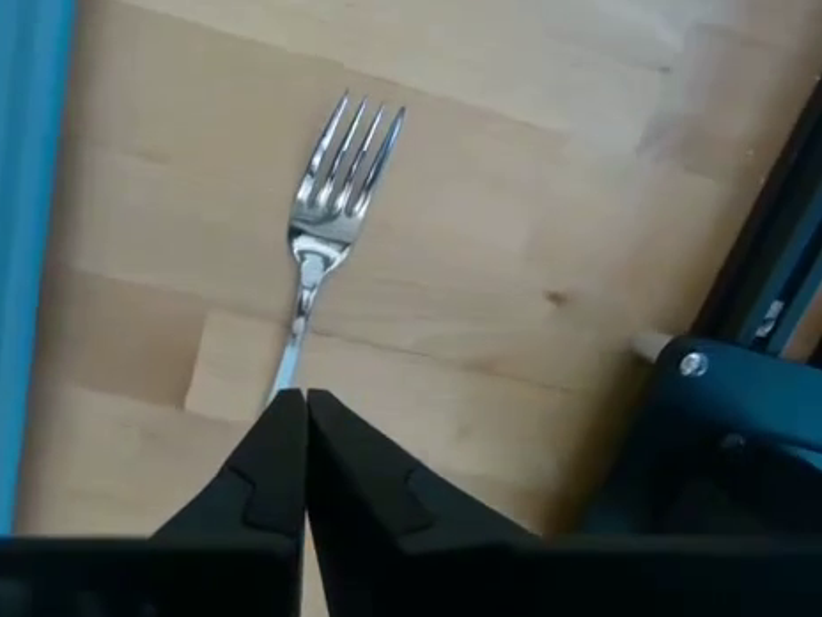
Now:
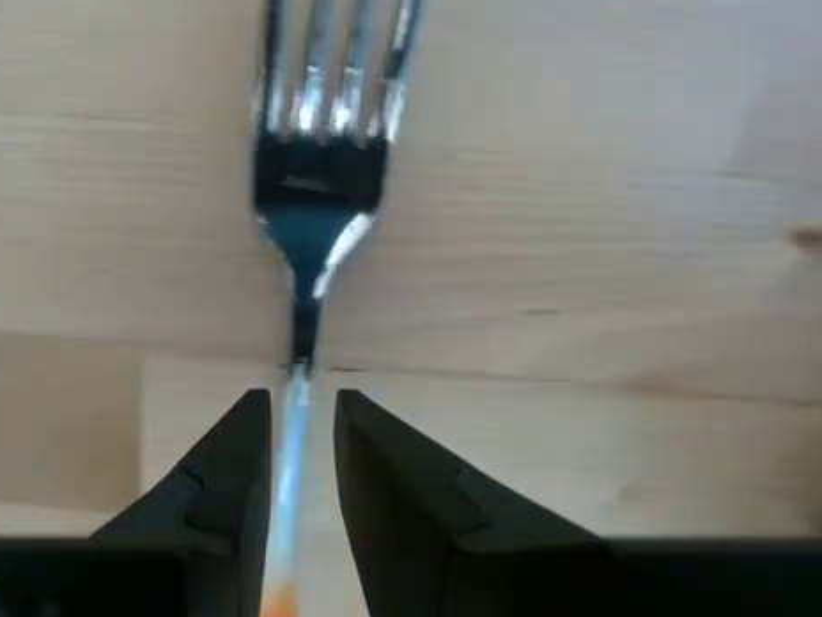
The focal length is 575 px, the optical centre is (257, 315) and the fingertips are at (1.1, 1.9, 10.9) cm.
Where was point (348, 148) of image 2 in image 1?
[342, 215]
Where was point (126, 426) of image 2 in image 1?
[188, 350]
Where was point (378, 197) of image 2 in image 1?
[352, 244]
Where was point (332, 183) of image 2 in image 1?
[330, 233]
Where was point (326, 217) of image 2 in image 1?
[324, 249]
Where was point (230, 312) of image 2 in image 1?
[261, 289]
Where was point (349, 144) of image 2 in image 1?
[343, 214]
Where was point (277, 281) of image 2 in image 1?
[290, 276]
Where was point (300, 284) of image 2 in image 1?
[303, 283]
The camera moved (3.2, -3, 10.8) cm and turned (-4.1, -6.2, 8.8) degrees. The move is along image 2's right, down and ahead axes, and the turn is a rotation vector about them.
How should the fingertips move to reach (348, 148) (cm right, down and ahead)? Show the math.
Match in image 1: (342, 215)
Lens distortion: small
Without the rotation = (342, 215) rotated by (4.1, 6.2, -8.8) degrees = (388, 152)
Parallax in x = 388 - 348 = 40 px
Pixels from centre = 388 - 257 = 131 px
Depth = (focal length * move right - pixels from centre * move ahead) / parallax = (575 * 3.2 - 131 * 10.8) / 40 = (1840 - 1414.8) / 40 = 425.2 / 40 = 10.6 cm
Right of the camera = (x - centre x) * depth / focal length = (348 - 257) * 10.6 / 575 = 1.7 cm
Down from the camera = (y - centre y) * depth / focal length = (148 - 315) * 10.6 / 575 = -3.1 cm
From the fingertips = (right, down, depth) - fingertips = (1.7, -3.1, 10.6) - (1.1, 1.9, 10.9) = (0.6, -5.0, -0.3) cm
Would the fingertips close on that exact spot? no
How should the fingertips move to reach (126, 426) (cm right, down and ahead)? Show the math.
Match in image 1: (188, 350)
Lens distortion: small
Without the rotation = (188, 350) rotated by (4.1, 6.2, -8.8) degrees = (253, 314)
Parallax in x = 253 - 126 = 127 px
Pixels from centre = 253 - 257 = -4 px
Depth = (focal length * move right - pixels from centre * move ahead) / parallax = (575 * 3.2 - (-4) * 10.8) / 127 = (1840 - (-43.2)) / 127 = 1883.2 / 127 = 14.8 cm
Right of the camera = (x - centre x) * depth / focal length = (126 - 257) * 14.8 / 575 = -3.4 cm
Down from the camera = (y - centre y) * depth / focal length = (426 - 315) * 14.8 / 575 = 2.9 cm
From the fingertips = (right, down, depth) - fingertips = (-3.4, 2.9, 14.8) - (1.1, 1.9, 10.9) = (-4.5, 1.0, 3.9) cm
Would the fingertips close on that exact spot? no
